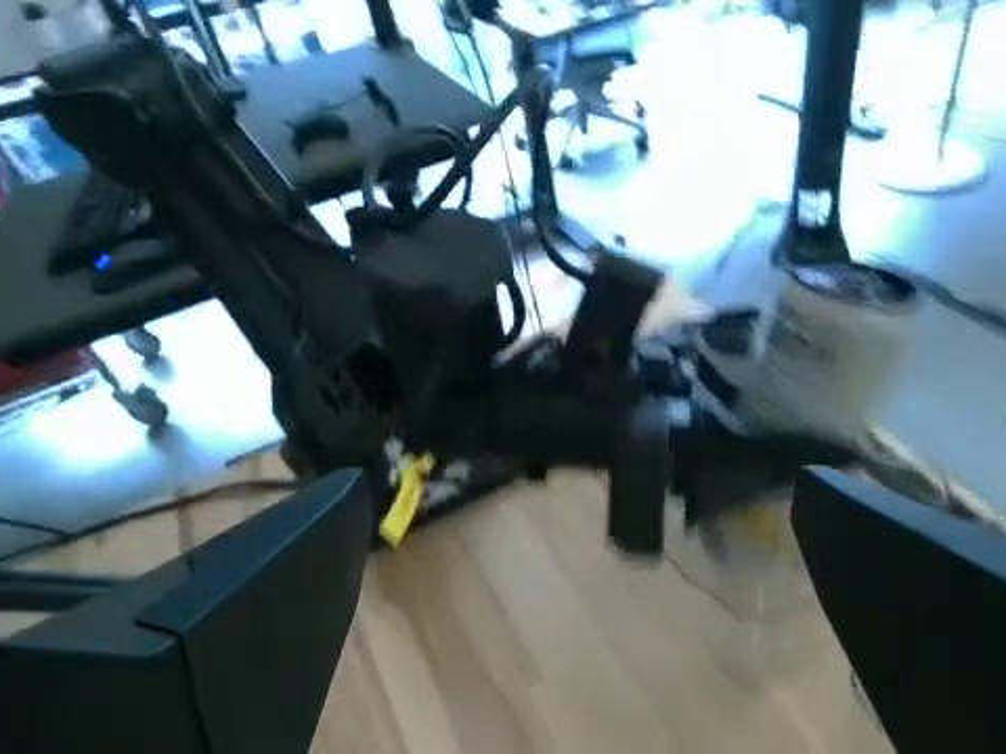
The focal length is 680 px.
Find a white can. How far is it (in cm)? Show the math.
Location: (833, 338)
Edges: (801, 431), (857, 264)
Apparent size = sqrt((857 - 801)^2 + (431 - 264)^2) = 176 px
True size: about 7.7 cm
Depth = focal length * true size / apparent size = 680 * 7.7 / 176 = 29.8 cm
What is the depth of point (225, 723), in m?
0.065
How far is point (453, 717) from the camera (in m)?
0.461
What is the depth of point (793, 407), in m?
0.299
